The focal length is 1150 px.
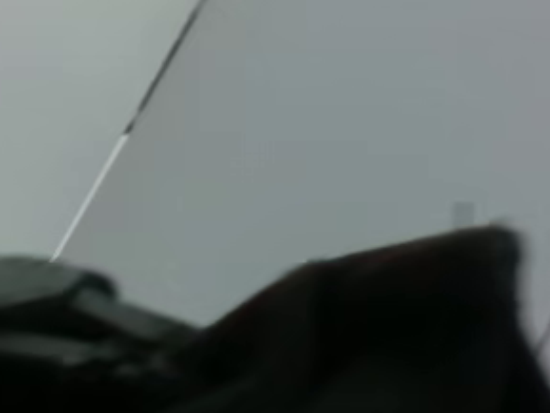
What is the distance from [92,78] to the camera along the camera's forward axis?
2.832 feet

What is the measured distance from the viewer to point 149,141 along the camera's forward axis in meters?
0.868

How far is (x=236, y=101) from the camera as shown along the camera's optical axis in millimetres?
846

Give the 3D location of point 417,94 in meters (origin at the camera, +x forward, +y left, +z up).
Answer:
(0.763, -0.093, 0.073)

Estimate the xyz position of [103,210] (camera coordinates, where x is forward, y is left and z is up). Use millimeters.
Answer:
(865, 130, -3)

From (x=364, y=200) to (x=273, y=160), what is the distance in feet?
0.285

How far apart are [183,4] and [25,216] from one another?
210 millimetres

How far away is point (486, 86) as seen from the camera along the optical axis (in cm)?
73.6

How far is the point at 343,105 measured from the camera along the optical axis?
791mm

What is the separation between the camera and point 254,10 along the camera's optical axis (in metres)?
0.879

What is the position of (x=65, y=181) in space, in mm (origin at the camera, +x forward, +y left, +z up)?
(865, 159, 19)

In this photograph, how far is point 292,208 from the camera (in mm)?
768

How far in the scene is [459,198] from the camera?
0.704 m

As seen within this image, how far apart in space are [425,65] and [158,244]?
0.222m

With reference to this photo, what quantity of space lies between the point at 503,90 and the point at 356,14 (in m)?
0.143

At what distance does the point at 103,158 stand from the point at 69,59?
3.31 inches

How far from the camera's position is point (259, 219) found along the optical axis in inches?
30.60

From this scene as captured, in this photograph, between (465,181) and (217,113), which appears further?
(217,113)

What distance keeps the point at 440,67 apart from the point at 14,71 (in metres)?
0.298

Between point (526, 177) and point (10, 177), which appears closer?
point (526, 177)
